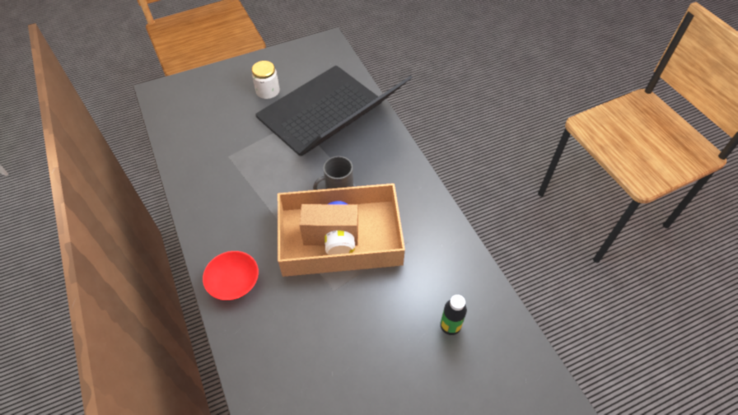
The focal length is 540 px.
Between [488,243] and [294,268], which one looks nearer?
[294,268]

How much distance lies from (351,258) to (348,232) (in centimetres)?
6.8

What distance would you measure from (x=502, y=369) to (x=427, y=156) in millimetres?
1503

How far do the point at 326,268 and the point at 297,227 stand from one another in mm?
155

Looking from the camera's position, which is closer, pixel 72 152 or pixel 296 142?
pixel 72 152

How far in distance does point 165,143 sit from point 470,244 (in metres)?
0.923

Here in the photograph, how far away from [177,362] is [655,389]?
1649 millimetres

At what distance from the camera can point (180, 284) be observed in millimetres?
2193

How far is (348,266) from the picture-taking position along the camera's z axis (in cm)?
132.4

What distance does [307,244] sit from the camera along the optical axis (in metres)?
1.377

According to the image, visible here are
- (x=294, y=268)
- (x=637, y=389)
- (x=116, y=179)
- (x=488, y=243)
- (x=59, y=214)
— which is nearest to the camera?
(x=59, y=214)

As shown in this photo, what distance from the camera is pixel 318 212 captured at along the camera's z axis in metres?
1.323

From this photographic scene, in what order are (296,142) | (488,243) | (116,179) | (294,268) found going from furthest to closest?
(488,243), (116,179), (296,142), (294,268)

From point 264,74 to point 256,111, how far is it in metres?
0.117

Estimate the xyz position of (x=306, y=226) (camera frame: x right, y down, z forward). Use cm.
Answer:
(-15.0, 4.7, 130.7)

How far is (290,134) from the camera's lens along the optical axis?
1586mm

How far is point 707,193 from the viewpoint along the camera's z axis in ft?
8.013

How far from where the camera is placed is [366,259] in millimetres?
1307

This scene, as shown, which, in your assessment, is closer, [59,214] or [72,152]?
[59,214]

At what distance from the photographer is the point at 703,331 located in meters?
2.068

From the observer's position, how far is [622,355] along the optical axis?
201.6cm

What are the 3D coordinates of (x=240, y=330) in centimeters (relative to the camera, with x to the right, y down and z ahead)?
(-29.8, 28.5, 125.3)

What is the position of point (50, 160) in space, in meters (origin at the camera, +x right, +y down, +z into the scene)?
(-0.700, -0.104, 1.191)
